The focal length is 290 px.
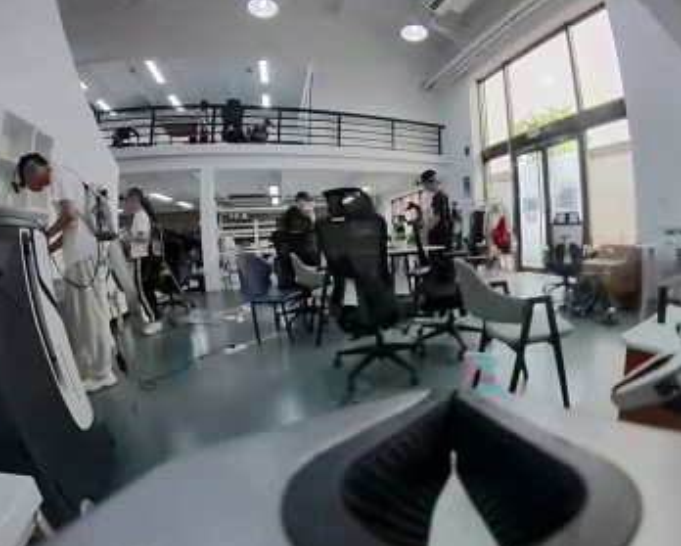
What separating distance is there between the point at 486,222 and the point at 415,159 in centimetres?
239.4

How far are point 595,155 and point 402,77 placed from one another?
16.336ft

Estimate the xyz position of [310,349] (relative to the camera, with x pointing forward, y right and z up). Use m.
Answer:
(2.599, -0.271, -0.645)

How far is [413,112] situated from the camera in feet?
21.23

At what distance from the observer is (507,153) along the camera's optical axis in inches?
192.96

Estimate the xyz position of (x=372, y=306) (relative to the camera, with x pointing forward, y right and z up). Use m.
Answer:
(1.760, 0.183, -0.198)

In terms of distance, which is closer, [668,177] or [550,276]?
[668,177]

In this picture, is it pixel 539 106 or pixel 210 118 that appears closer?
pixel 539 106

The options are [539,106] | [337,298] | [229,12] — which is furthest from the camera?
[229,12]

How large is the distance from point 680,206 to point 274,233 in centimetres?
468.6

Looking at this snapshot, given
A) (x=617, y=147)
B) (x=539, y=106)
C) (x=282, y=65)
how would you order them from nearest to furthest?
(x=617, y=147) < (x=539, y=106) < (x=282, y=65)

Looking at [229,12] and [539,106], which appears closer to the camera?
[539,106]

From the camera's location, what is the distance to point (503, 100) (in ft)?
15.67

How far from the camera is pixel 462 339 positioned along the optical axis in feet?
7.47

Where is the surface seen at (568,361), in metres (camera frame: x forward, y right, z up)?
(1.664, 1.567, -0.692)

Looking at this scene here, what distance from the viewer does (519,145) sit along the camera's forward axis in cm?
455.3

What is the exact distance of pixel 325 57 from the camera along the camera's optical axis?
5962 millimetres

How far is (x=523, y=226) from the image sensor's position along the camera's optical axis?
191.57 inches

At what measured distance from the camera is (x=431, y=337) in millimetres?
2274

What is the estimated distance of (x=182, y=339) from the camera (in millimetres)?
3180

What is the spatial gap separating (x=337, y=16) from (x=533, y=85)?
4.72 m

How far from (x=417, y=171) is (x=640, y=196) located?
15.916ft

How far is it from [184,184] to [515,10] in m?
7.30
